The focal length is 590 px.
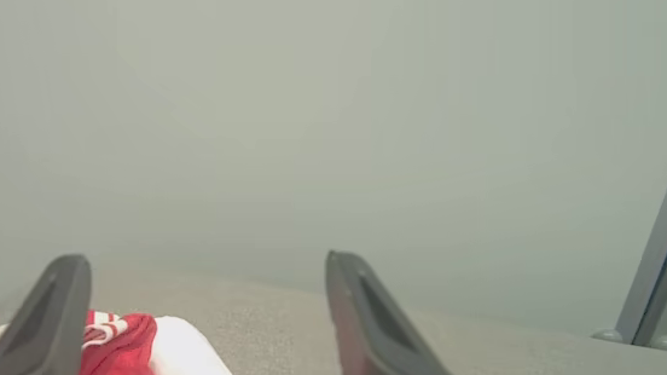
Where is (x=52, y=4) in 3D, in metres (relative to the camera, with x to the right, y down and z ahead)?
(-0.358, -0.238, 0.724)

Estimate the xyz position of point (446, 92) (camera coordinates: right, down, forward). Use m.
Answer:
(0.132, -0.113, 0.768)

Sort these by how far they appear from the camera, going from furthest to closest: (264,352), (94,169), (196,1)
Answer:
(94,169)
(196,1)
(264,352)

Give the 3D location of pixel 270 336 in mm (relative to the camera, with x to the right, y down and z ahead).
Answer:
(-50, 118, 464)

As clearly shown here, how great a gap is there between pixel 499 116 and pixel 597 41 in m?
0.129

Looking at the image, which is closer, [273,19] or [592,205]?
[273,19]

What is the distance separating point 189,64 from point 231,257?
0.273 metres

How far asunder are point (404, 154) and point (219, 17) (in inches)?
11.37

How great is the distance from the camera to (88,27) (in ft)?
2.415

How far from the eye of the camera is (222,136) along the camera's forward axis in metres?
0.782

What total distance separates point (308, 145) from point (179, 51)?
205 mm

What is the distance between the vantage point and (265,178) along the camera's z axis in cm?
80.0

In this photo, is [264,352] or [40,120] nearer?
[264,352]

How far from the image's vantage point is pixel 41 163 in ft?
2.597

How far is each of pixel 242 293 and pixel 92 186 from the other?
380mm

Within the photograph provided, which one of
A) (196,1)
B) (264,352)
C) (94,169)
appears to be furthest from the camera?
(94,169)

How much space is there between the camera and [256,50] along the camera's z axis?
0.750 m

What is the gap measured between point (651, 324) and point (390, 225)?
37.7 centimetres

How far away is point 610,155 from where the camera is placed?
31.12 inches

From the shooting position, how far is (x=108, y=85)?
75.9 cm

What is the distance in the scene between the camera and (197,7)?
732 millimetres

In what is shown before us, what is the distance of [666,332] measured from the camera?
0.870 metres

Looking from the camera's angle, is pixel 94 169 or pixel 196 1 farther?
pixel 94 169
